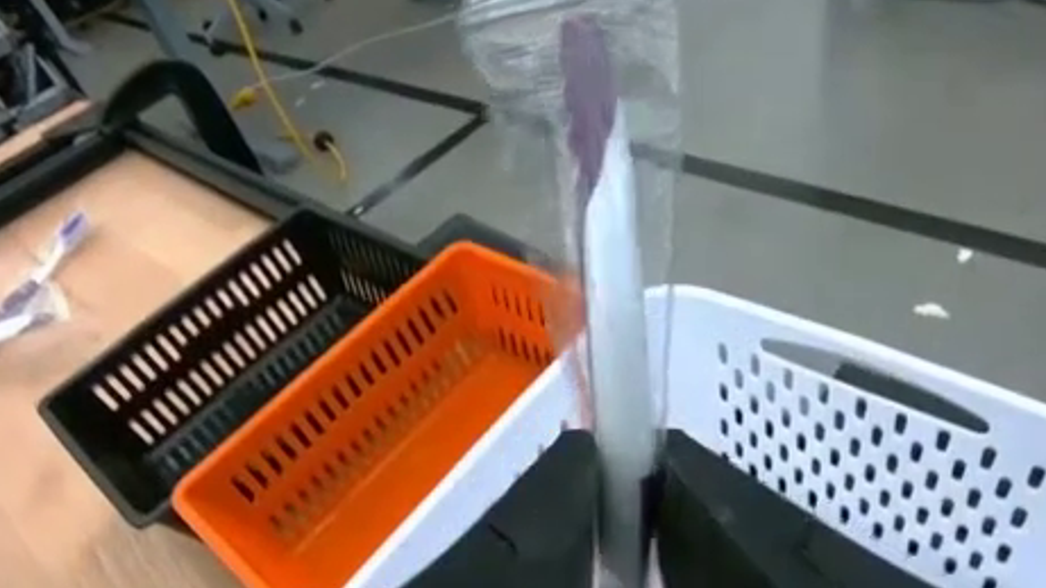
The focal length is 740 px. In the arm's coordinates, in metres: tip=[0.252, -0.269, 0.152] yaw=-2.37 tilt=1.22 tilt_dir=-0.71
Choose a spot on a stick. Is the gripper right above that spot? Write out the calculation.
Stick: at (586, 78)
Where the gripper would land: (618, 460)
Offset right in the picture ~ 0.006 m (measured in the arm's xy plane; from this camera angle, the point appears left of the landing spot)
Offset up in the picture ~ 0.030 m
Picture right, in the arm's axes = (cos(yaw), sin(yaw)) = (cos(-2.37), sin(-2.37)) = (-0.717, -0.697)
Picture up, in the arm's axes = (-sin(yaw), cos(yaw)) = (0.697, -0.717)
Move = offset right * picture right + offset up * picture up = 0.006 * (-0.717, -0.697) + 0.030 * (0.697, -0.717) = (0.017, -0.026) m
Goal = tip + move = (0.252, -0.269) + (0.017, -0.026) = (0.269, -0.295) m
Distance to move = sqrt(0.017**2 + (-0.026)**2) = 0.031 m
Lined up (within 0.02 m)? 0.031 >= 0.02, so no
